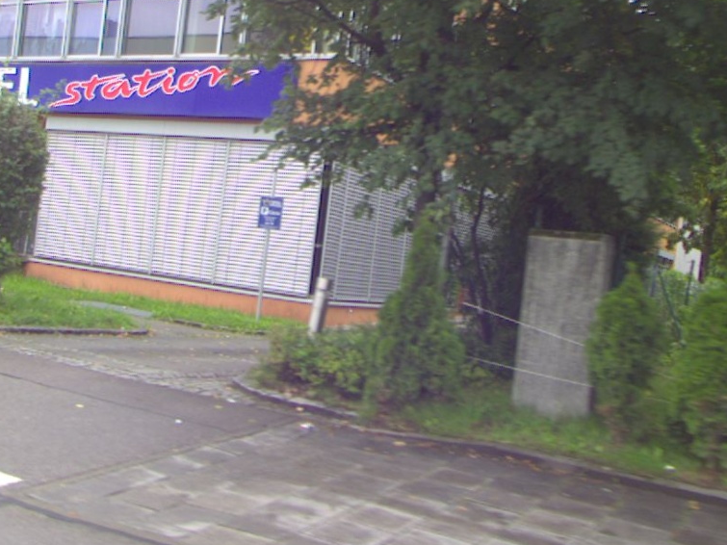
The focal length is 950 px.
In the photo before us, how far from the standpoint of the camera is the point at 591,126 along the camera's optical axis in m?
7.39

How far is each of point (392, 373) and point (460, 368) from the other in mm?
501

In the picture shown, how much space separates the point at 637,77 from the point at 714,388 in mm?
2806

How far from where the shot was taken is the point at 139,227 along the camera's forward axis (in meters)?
18.9

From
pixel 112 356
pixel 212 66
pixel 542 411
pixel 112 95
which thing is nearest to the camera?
pixel 542 411

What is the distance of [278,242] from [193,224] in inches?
80.2

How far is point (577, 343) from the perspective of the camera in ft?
24.1

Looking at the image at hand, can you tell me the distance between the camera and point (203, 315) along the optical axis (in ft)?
49.9

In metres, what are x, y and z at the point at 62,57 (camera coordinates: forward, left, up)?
(20.17, 6.59, 4.53)

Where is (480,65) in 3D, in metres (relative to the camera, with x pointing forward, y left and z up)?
(8.02, -0.95, 1.65)

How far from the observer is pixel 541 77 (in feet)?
26.5

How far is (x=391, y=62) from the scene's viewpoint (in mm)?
8613

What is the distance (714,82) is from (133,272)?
42.5ft

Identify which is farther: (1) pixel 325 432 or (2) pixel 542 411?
(2) pixel 542 411

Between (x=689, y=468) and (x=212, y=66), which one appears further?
(x=212, y=66)

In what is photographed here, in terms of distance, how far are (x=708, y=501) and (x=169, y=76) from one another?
48.1 ft

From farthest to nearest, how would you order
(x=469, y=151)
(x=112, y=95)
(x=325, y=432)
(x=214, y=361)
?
(x=112, y=95), (x=214, y=361), (x=469, y=151), (x=325, y=432)

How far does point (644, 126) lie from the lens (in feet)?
25.8

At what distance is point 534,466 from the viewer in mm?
6347

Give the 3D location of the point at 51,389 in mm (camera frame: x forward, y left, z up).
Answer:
(7189, 2430, -879)

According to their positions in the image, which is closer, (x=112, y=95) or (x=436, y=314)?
(x=436, y=314)

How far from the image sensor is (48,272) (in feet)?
65.2

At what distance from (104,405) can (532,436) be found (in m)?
3.09
